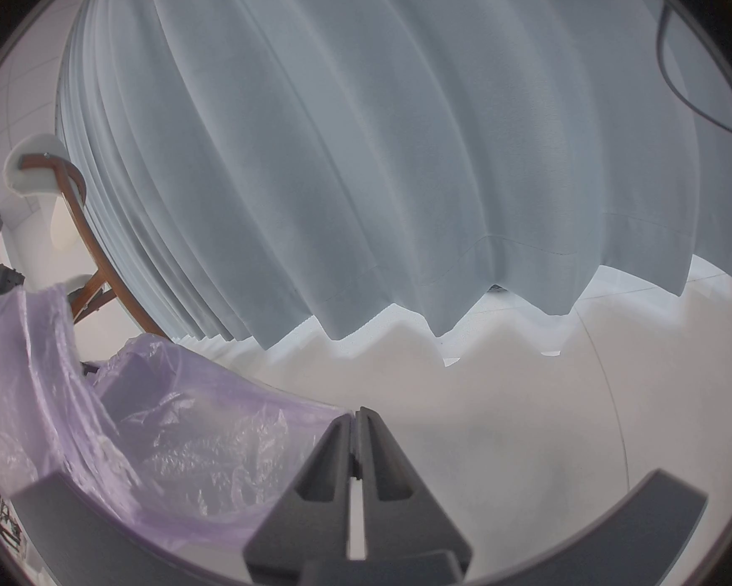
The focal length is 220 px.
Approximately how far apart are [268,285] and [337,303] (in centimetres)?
17.9

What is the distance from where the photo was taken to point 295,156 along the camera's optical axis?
0.28 meters

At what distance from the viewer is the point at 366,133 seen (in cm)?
17.4

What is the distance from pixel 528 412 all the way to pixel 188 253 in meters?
0.72

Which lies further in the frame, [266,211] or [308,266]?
[308,266]

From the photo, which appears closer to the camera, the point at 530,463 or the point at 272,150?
the point at 530,463

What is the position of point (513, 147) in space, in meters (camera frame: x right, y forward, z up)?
(0.151, 0.176, 0.150)

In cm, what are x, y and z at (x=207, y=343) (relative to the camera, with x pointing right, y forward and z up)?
(-65.5, 75.5, -20.2)

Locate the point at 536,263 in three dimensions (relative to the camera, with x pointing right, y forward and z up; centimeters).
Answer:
(20.7, 22.4, 3.8)

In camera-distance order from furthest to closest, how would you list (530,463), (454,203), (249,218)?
(249,218) > (454,203) > (530,463)

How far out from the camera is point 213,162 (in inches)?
13.10

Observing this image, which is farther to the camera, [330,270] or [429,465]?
[330,270]

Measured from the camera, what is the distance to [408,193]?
0.20 meters

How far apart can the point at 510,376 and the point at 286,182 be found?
395mm

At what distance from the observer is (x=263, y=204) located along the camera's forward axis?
0.28 m

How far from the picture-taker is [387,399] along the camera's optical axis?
0.28 meters

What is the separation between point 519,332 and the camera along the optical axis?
280mm

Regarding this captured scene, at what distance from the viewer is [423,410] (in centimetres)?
24.5

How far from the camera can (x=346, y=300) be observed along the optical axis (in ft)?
1.25

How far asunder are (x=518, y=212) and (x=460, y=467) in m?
0.28

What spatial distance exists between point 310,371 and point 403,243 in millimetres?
302

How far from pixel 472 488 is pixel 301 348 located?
42.1 centimetres

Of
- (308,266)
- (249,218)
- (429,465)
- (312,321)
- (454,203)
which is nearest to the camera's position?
(429,465)
